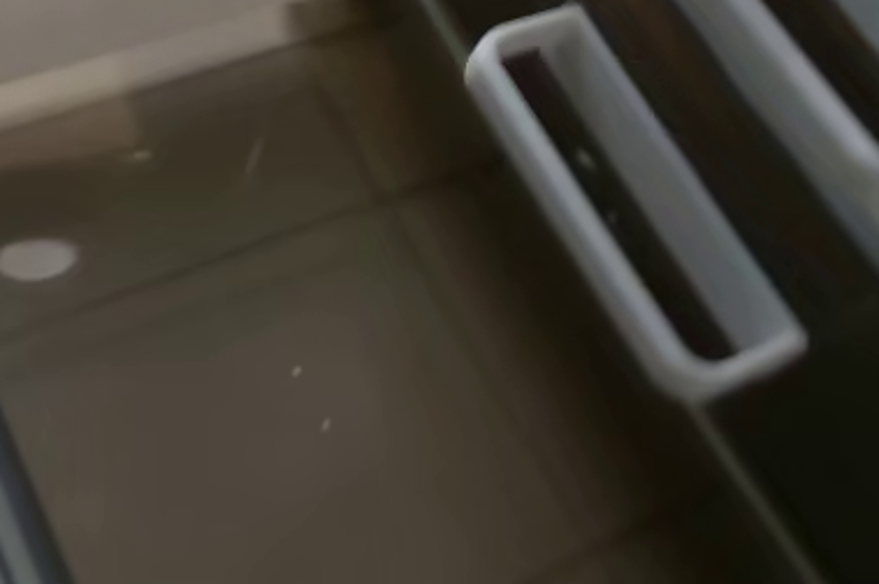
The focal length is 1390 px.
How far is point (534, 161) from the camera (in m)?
0.32
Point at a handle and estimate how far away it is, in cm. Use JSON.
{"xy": [724, 274], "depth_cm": 32.3}
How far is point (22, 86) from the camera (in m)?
0.46
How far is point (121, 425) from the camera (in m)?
0.42
